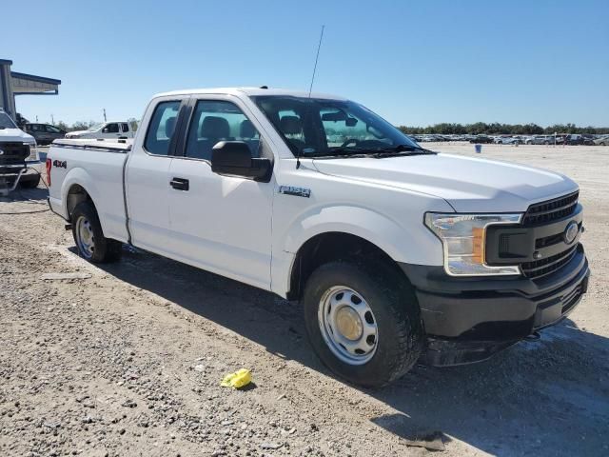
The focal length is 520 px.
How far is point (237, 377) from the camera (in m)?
3.512
